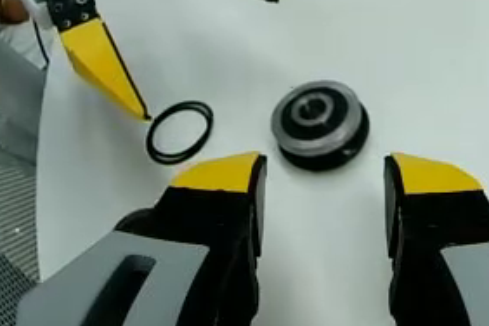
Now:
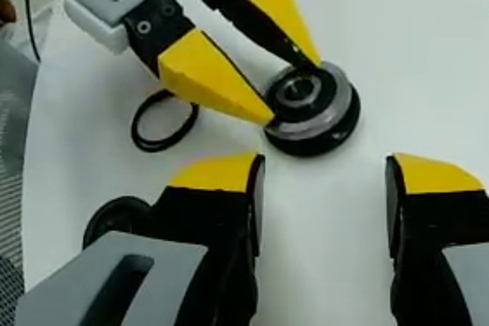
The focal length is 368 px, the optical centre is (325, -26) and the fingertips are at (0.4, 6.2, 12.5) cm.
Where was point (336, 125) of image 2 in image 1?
[347, 143]
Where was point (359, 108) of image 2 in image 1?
[368, 126]
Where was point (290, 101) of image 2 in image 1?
[304, 119]
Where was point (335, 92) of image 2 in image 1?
[346, 112]
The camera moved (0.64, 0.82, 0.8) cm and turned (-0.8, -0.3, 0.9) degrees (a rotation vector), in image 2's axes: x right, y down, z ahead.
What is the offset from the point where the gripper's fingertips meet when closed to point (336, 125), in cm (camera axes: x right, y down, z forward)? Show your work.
Same point in image 1: (347, 143)
Lens distortion: too large to triangulate
Depth by eye ≈ 13.2 cm
Right of the camera ≈ 0.4 cm
Down from the camera ≈ 5.8 cm
Offset = (right, down, depth) - fingertips = (0.4, 5.8, 13.2) - (0.4, 6.2, 12.5) = (0.0, -0.4, 0.7) cm
Would closing now pinch that exact spot? maybe
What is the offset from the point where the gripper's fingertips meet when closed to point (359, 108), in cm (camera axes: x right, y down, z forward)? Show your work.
Same point in image 1: (368, 126)
Lens distortion: large, but it mostly cancels out here
Without the rotation = (368, 126) rotated by (0.8, 0.3, -0.9) degrees = (372, 119)
Disparity in x = 372 - 359 = 13 px
Pixels from centre = 372 - 325 = 47 px
Depth = (focal length * move right - pixels from centre * move ahead) / disparity = (368 * 0.64 - 47 * 0.8) / 13 = (235.52 - 37.6) / 13 = 197.92 / 13 = 15.2 cm
Right of the camera ≈ 1.5 cm
Down from the camera ≈ 5.8 cm
Offset = (right, down, depth) - fingertips = (1.5, 5.8, 15.2) - (0.4, 6.2, 12.5) = (1.1, -0.4, 2.7) cm
Would closing now pinch that exact spot? no
